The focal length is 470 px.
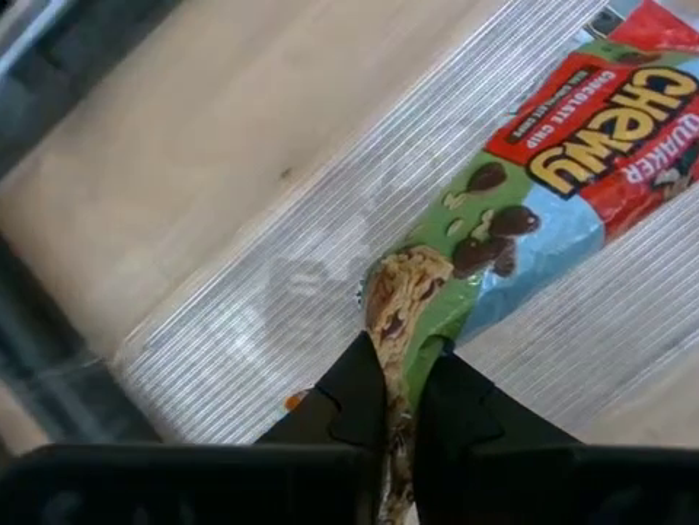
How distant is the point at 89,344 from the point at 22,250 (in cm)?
4.5

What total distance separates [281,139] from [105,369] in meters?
0.11

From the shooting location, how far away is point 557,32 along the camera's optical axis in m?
0.15

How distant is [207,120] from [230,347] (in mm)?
82

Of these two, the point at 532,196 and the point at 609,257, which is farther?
the point at 609,257

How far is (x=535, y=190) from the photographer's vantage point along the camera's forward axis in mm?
91

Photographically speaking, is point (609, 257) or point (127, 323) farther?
point (127, 323)

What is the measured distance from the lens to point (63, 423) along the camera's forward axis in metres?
0.17

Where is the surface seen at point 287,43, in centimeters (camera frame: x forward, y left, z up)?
(16.1, 2.1, 7.5)

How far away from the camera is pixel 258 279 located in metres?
0.17

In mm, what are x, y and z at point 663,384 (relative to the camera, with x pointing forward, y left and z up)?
(151, -100, -39)

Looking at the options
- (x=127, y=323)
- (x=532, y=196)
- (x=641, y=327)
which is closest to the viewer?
(x=532, y=196)

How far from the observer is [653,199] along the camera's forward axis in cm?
8.8

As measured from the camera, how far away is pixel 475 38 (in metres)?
0.15

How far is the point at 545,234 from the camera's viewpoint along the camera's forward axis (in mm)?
86

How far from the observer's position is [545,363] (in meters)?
0.15

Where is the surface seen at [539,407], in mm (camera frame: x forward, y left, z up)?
(155, -62, -48)

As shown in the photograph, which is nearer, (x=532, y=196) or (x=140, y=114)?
(x=532, y=196)

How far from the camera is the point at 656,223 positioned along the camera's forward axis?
0.15 meters

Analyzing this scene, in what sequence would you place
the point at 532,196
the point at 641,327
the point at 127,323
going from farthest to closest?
1. the point at 127,323
2. the point at 641,327
3. the point at 532,196

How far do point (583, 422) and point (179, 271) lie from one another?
148 millimetres

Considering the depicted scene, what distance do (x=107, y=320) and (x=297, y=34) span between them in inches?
4.92
